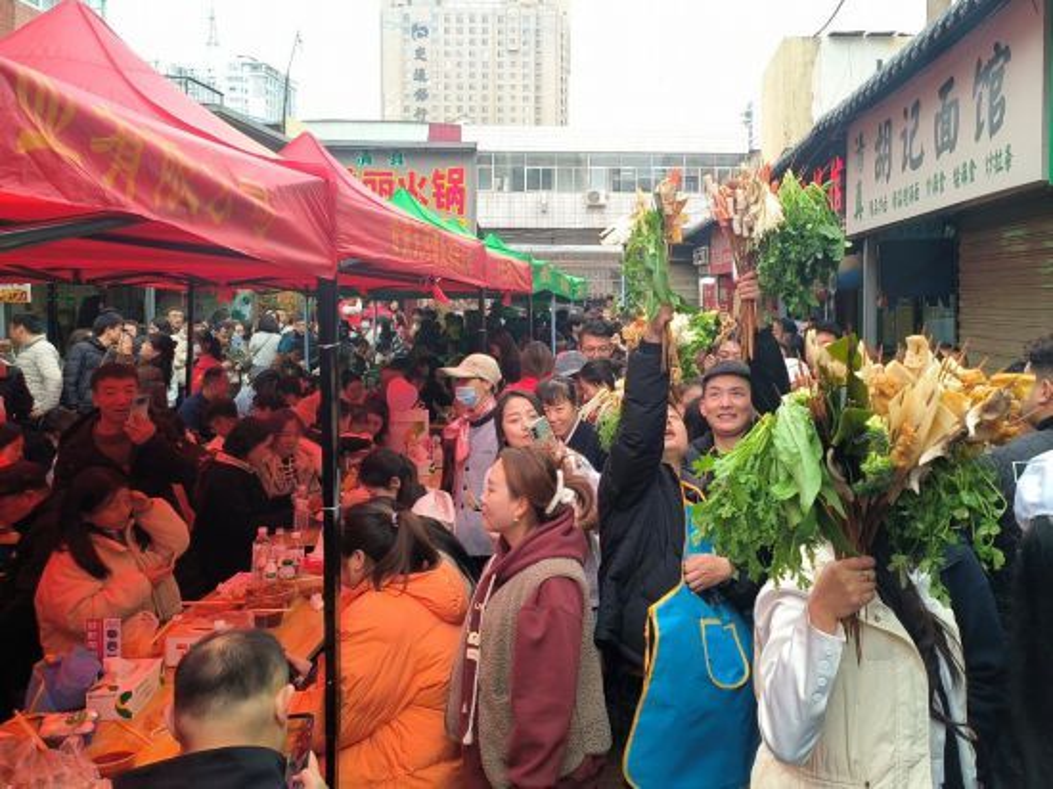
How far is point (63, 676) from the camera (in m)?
3.48
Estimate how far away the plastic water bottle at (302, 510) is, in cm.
590.6
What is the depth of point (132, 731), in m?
3.28
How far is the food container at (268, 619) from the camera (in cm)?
444.5
